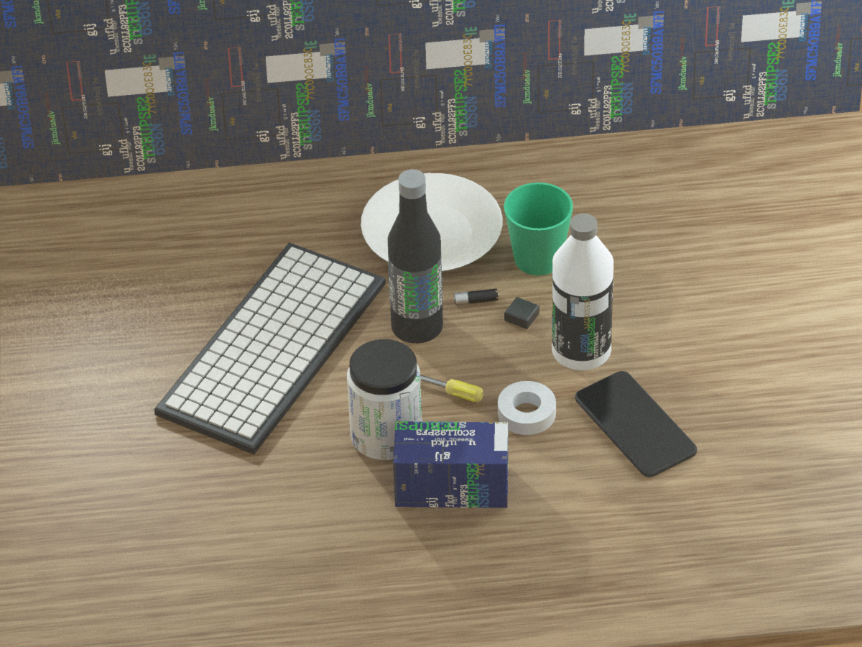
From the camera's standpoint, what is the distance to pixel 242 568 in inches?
139.01

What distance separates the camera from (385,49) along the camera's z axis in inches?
160.56

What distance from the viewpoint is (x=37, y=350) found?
3.76 m

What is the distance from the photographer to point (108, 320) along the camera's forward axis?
3796mm

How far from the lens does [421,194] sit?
11.864 ft

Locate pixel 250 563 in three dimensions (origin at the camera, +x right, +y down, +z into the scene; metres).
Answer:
(-0.195, 0.258, 3.535)

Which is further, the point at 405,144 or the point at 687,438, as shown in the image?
the point at 405,144

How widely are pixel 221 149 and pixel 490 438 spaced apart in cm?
77.7

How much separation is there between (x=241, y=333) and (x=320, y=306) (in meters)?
0.10

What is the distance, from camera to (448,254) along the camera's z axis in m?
3.85

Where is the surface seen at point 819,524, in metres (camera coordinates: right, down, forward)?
(0.422, 0.218, 3.556)

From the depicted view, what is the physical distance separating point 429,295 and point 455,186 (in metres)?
0.25

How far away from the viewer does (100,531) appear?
140.60 inches

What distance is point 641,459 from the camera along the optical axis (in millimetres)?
3616

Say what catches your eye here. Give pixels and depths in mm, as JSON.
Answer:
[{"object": "phone", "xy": [636, 423], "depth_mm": 3654}]

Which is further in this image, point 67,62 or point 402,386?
point 67,62

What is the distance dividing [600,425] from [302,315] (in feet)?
1.24

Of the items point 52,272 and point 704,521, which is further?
point 52,272
